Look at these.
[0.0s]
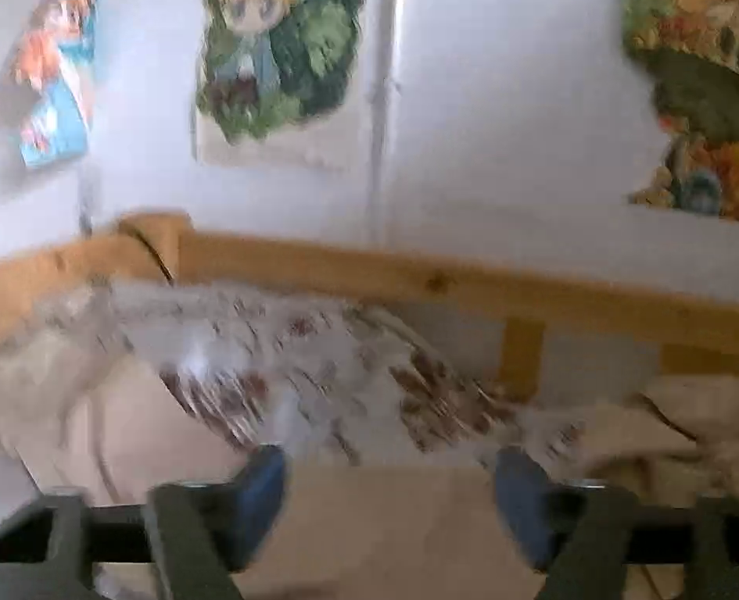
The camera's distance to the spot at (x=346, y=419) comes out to 0.622 m.
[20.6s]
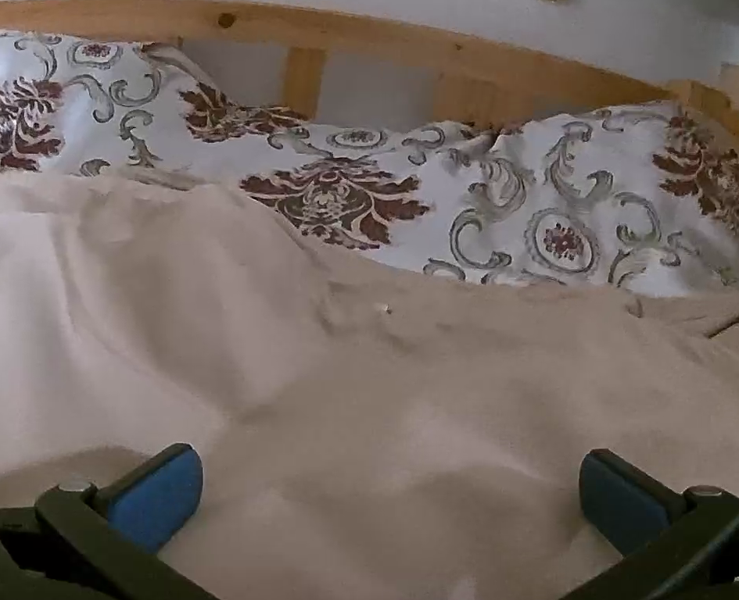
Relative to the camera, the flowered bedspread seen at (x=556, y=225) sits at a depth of 0.465 m.
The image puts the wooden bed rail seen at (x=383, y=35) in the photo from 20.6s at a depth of 0.663 m.
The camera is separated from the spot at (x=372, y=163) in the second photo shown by 0.527 m.
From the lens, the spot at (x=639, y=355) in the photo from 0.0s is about 0.623 m away.
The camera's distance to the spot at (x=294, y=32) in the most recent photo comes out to 0.659 m.
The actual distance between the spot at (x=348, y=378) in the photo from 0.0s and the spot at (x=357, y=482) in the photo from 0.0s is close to 0.142 m.
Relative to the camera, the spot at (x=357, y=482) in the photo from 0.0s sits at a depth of 0.539 m.
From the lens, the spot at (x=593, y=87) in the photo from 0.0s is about 0.619 m away.
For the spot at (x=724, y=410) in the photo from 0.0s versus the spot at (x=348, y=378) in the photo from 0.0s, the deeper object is the spot at (x=348, y=378) in the photo from 0.0s.
